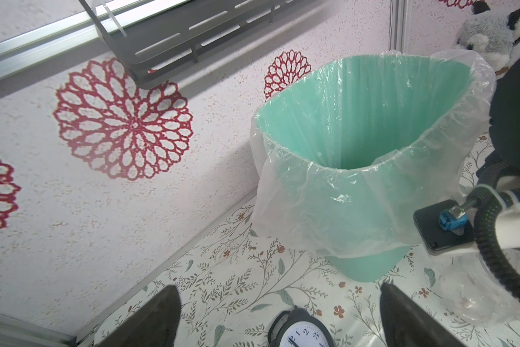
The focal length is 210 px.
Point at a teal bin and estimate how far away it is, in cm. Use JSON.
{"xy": [356, 121], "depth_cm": 37.4}
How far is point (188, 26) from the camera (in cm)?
31.3
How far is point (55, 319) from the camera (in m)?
0.410
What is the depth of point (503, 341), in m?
0.260
